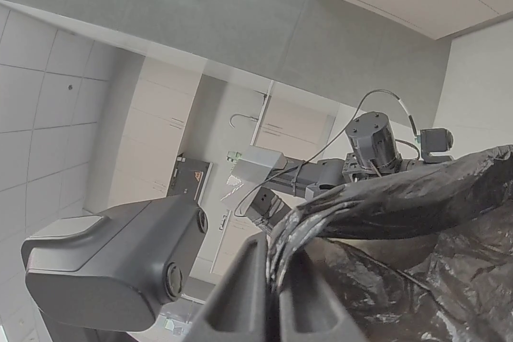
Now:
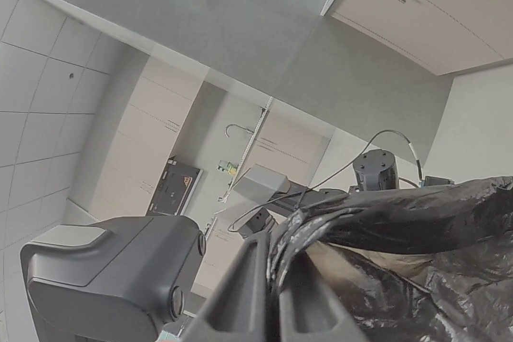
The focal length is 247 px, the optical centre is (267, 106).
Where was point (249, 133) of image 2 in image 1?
[254, 121]
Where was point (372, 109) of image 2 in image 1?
[372, 80]
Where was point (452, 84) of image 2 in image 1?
[451, 47]
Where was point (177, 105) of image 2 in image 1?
[179, 102]
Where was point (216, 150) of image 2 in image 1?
[223, 142]
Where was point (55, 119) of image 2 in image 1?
[60, 132]
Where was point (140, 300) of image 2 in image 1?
[131, 279]
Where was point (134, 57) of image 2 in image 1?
[130, 60]
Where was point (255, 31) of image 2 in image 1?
[245, 15]
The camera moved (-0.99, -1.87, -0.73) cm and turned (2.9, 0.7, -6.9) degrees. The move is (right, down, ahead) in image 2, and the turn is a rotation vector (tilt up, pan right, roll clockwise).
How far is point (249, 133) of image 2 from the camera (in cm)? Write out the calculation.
Same point in image 1: (254, 121)
Lens distortion: small
Without the rotation = (254, 121) rotated by (-2.9, -0.7, 6.9) degrees = (248, 132)
Disparity in x = 248 − 249 = -1 px, too small to triangulate
Depth by eye ≈ 291.7 cm
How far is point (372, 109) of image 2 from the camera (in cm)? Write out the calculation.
Same point in image 1: (372, 80)
Lens distortion: too large to triangulate
Depth by eye ≈ 108.4 cm
